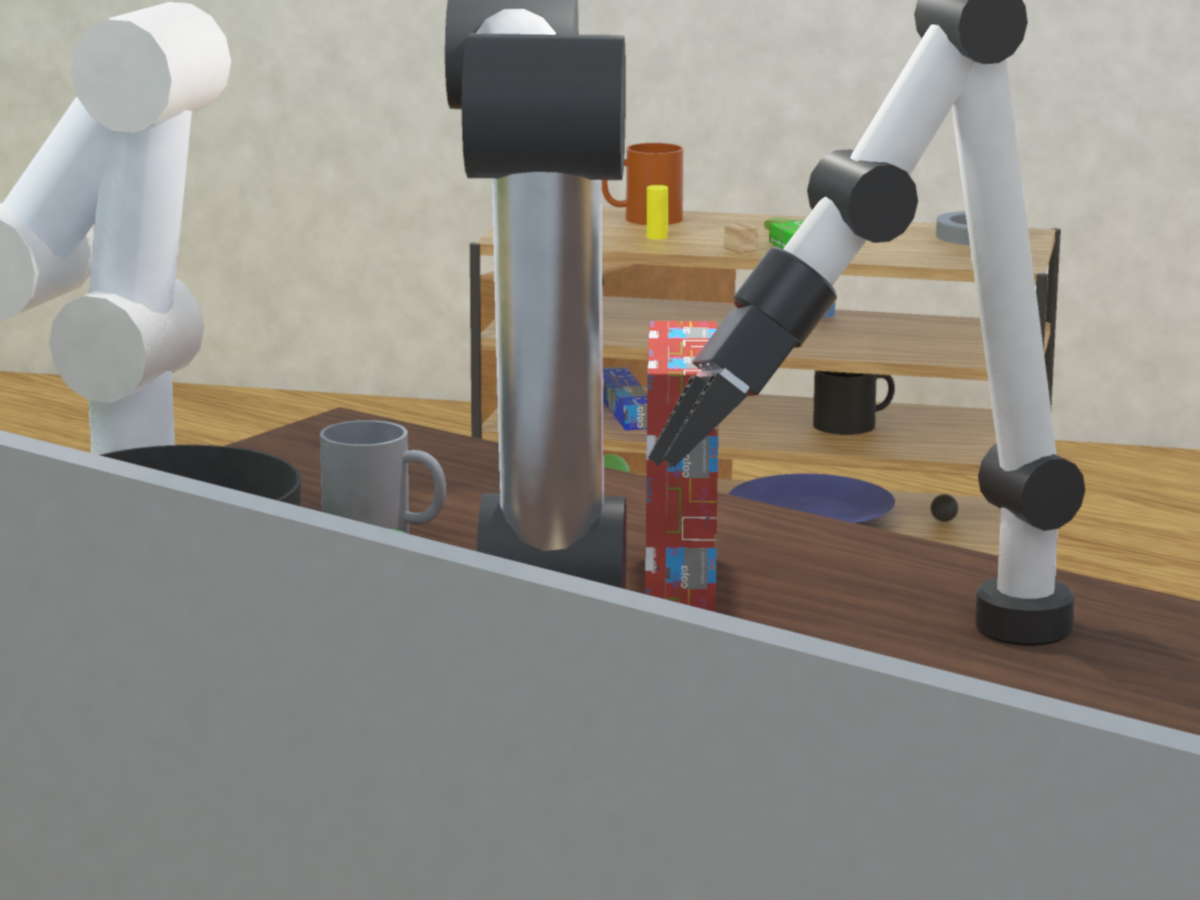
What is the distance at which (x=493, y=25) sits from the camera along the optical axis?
2270mm

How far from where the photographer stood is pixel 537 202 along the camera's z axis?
193.6 cm

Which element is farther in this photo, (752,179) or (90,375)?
(752,179)

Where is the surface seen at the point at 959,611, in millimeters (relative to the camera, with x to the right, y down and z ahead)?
(291, 131, 2297)

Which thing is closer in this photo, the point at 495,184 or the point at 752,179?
the point at 495,184

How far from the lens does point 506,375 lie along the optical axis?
2.019m

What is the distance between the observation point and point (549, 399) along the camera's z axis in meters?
2.011

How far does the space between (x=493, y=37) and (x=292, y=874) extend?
0.605 m

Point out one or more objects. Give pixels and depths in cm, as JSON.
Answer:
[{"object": "box", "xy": [682, 485], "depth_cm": 223.0}]

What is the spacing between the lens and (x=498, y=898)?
1548 mm

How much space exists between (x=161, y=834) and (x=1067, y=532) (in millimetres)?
3280

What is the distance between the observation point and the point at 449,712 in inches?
60.49

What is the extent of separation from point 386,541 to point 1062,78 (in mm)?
3779

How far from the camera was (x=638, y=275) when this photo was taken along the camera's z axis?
436.7 centimetres

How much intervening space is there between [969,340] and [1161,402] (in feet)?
4.822

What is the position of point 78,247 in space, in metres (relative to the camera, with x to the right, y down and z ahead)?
(-0.452, -0.176, 2.464)

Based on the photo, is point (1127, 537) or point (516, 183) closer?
point (516, 183)

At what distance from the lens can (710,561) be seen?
2248 millimetres
